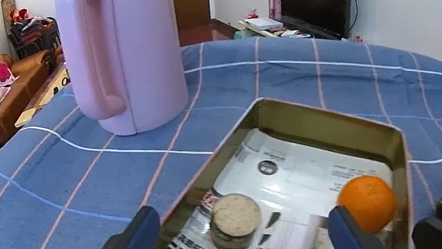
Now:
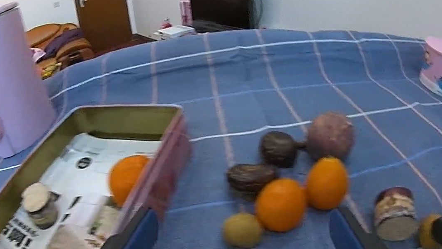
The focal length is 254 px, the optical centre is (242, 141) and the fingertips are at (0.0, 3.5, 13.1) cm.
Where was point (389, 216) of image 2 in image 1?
out of view
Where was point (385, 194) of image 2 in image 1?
out of view
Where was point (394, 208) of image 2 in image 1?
out of view
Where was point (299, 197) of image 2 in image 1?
out of view
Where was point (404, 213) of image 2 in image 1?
out of view
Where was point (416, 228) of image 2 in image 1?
out of view
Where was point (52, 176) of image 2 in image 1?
[227, 180]
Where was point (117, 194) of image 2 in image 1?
[363, 218]
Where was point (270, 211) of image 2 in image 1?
out of view
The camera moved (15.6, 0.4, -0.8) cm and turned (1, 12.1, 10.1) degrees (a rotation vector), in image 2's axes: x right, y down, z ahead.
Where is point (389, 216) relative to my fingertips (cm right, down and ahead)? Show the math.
In image 1: out of view, so can't triangulate
Depth ~ 15.0 cm
Right of the camera ~ 10.3 cm
Down from the camera ~ 5.2 cm
From the fingertips = (right, down, depth) - fingertips = (10.3, 5.2, 15.0) - (0.0, 3.5, 13.1) = (10.3, 1.7, 1.9) cm
Between the fingers? no
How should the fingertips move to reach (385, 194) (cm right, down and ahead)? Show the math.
In image 1: out of view, so can't triangulate
Depth ~ 16.7 cm
Right of the camera ~ 10.8 cm
Down from the camera ~ 3.9 cm
From the fingertips = (right, down, depth) - fingertips = (10.8, 3.9, 16.7) - (0.0, 3.5, 13.1) = (10.8, 0.4, 3.6) cm
Between the fingers? no
